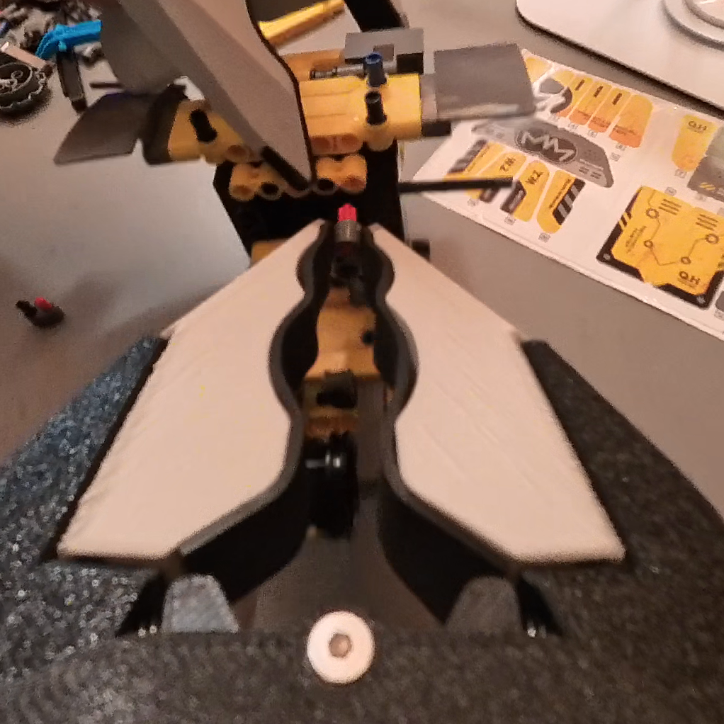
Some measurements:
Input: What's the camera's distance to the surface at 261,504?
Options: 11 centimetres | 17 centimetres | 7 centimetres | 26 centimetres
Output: 7 centimetres
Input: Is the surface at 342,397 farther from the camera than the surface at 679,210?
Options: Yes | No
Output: No
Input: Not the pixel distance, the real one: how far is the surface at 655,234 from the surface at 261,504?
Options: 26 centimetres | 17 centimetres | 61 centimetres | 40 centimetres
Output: 26 centimetres
